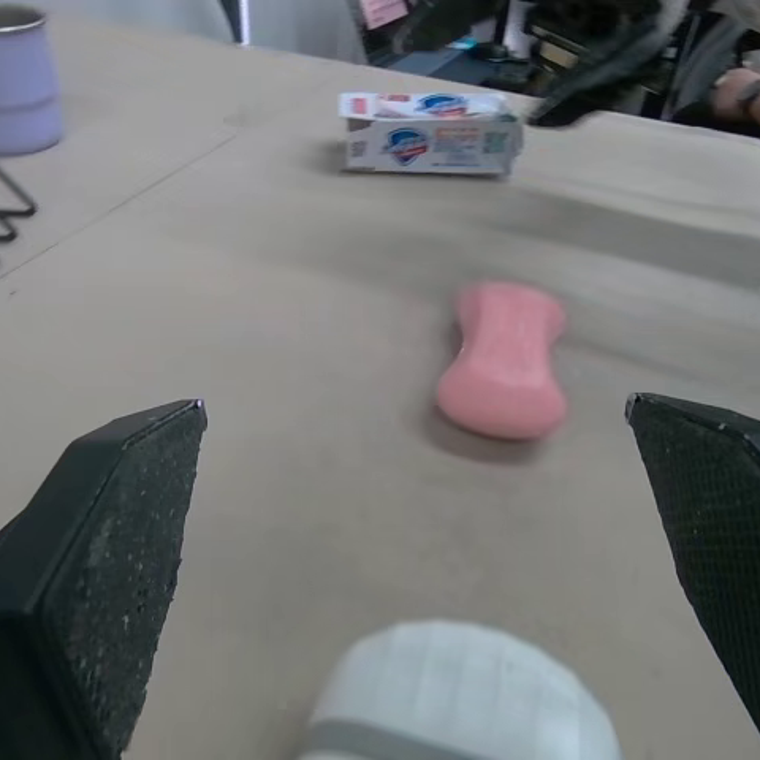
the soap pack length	12cm
